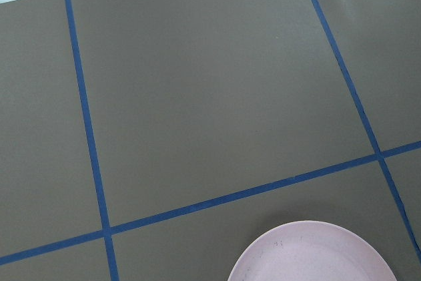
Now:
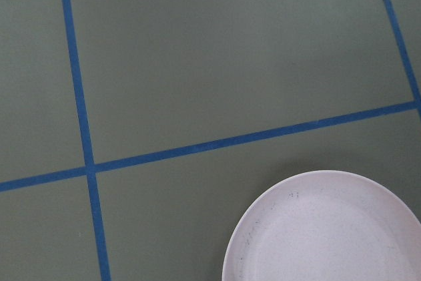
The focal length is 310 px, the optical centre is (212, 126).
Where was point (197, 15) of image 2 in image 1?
[188, 96]
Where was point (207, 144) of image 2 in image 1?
[202, 203]
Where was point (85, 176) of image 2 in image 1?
[102, 238]
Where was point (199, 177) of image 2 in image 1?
[197, 233]
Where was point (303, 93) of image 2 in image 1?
[280, 154]
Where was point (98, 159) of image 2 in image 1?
[113, 222]
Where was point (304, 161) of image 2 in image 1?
[285, 212]
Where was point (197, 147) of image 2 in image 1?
[194, 206]
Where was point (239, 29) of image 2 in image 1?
[223, 104]
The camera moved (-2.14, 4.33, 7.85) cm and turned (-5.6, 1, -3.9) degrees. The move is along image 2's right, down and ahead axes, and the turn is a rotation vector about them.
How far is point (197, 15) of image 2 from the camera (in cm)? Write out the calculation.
In image 1: (188, 96)
Lens distortion: small
Corrected for the turn = (188, 96) rotated by (5.6, -1, 3.9) degrees = (185, 63)
Disparity in y = 63 - 15 = 48 px
Pixels from centre = 63 - 126 = -63 px
Depth = (focal length * move down - pixels from centre * move ahead) / disparity = (310 * 4.33 - (-63) * 7.85) / 48 = (1342.3 - (-494.55)) / 48 = 1836.85 / 48 = 38.3 cm
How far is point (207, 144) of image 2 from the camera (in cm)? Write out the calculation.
In image 1: (202, 203)
Lens distortion: small
Corrected for the turn = (202, 203) rotated by (5.6, -1, 3.9) degrees = (193, 171)
Disparity in y = 171 - 144 = 27 px
Pixels from centre = 171 - 126 = 45 px
Depth = (focal length * move down - pixels from centre * move ahead) / disparity = (310 * 4.33 - 45 * 7.85) / 27 = (1342.3 - 353.25) / 27 = 989.05 / 27 = 36.6 cm
